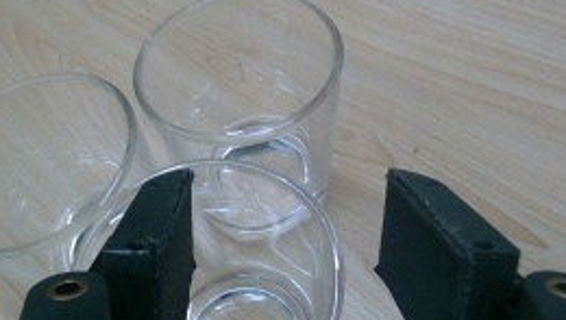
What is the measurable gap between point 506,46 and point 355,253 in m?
0.149

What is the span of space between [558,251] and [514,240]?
0.017 metres

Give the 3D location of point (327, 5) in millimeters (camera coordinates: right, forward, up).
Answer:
(27, 303, 97)

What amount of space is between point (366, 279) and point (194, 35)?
0.122 metres

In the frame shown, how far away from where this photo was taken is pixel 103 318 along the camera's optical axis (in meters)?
0.060

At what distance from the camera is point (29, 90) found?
0.558 ft

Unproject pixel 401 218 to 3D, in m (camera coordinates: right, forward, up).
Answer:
(0.023, 0.094, -0.012)

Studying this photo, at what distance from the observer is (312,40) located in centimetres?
17.1

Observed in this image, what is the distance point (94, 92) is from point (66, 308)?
12.1 cm

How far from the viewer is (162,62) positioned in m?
0.174

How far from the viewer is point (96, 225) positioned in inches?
4.97

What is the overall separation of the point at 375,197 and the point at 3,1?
1.027ft

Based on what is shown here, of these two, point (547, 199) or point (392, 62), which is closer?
point (547, 199)

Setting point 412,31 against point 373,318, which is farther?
point 412,31

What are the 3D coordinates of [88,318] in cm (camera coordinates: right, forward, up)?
(-2.6, 6.0, -2.1)

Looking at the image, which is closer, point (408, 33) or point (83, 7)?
point (408, 33)

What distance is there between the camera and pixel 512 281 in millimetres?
73

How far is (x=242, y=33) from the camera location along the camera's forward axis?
185 millimetres

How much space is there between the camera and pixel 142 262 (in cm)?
7.0

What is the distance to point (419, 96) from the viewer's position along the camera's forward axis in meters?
0.254

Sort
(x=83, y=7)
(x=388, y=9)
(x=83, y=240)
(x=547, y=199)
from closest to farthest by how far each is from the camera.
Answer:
(x=83, y=240) < (x=547, y=199) < (x=388, y=9) < (x=83, y=7)

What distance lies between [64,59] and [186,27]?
0.158 m

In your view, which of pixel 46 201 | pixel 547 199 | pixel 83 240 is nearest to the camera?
pixel 83 240
